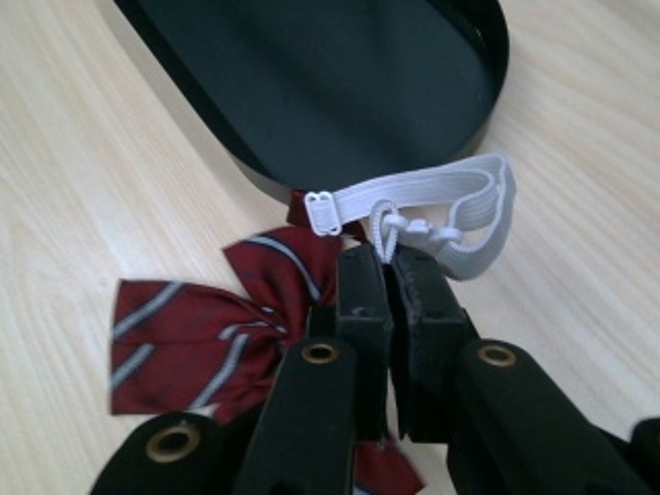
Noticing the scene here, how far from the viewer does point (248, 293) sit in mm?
213

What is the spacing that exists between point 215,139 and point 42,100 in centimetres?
11.7

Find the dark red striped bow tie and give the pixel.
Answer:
(201, 331)

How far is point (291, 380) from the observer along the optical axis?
0.208 feet

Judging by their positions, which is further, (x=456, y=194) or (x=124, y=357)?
(x=124, y=357)

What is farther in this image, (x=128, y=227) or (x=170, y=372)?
(x=128, y=227)

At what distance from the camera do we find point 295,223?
22.0 centimetres

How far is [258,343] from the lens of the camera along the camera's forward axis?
0.20m

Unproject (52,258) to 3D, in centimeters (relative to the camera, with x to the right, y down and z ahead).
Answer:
(-14.7, 0.6, 23.9)

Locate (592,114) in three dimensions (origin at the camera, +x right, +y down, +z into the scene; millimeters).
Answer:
(135, -68, 226)

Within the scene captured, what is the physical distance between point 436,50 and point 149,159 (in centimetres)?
16.9

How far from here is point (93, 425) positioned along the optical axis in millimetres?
210

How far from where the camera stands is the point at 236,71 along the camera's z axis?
0.843 feet

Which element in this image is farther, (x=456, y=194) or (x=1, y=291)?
(x=1, y=291)

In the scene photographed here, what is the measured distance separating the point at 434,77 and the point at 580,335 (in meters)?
0.15

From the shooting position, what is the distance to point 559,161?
0.22 m

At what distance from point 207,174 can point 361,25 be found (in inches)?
4.80

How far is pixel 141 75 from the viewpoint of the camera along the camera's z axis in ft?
0.88
